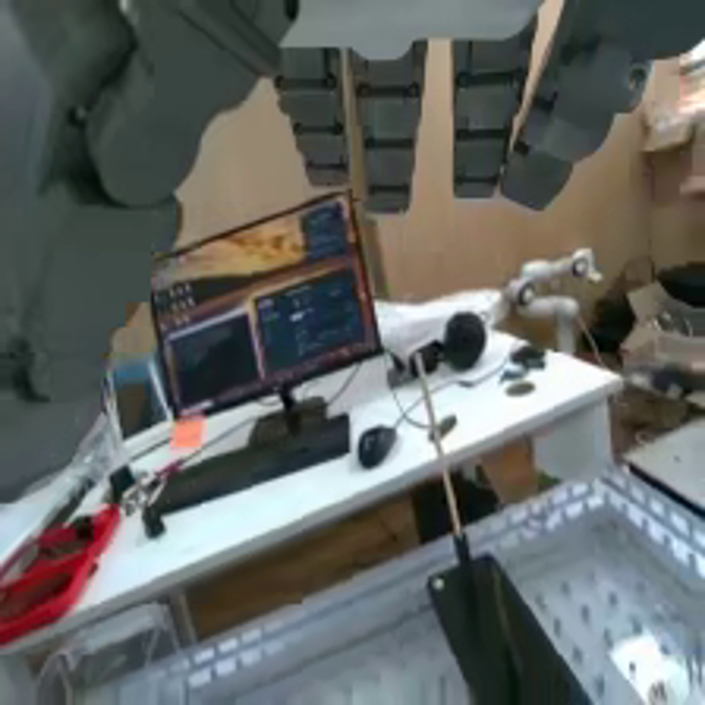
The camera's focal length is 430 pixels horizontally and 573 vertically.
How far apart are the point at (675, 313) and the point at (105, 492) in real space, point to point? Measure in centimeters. Looks like 264.3 centimeters.
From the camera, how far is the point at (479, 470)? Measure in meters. The camera is 1.188 meters from the point at (479, 470).
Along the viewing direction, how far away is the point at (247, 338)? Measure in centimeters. I'd say 106.4 centimeters.
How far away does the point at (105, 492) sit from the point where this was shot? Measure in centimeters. That's 106.4 centimeters.
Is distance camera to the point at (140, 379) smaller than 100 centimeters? no
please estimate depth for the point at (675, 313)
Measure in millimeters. The point at (675, 313) sits about 2270 millimeters away.
